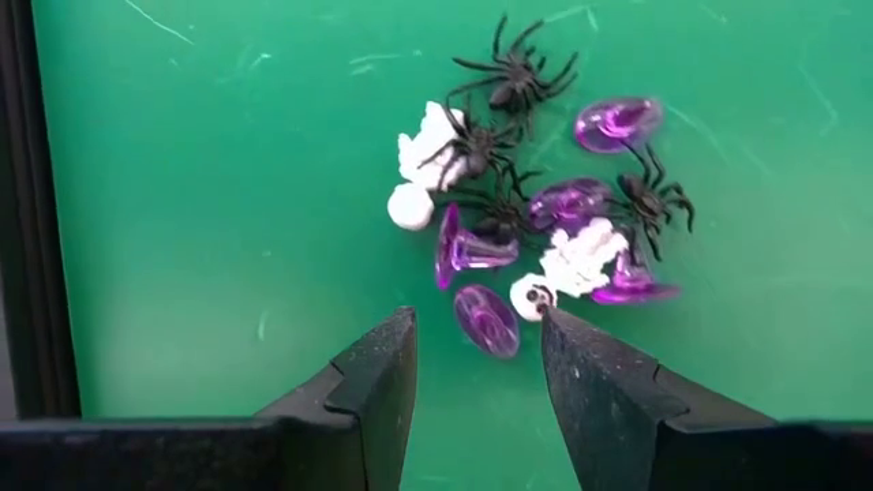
**To bring the purple trinket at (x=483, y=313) over to the black spider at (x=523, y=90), does the robot need to move it down or up in the image?**
up

**To line up sideways with the black spider, should the gripper move to the left or to the right?**
right

**Would a 2.2 cm advance of the gripper push its fingertips past the spot where they're even with the black spider?**
nope

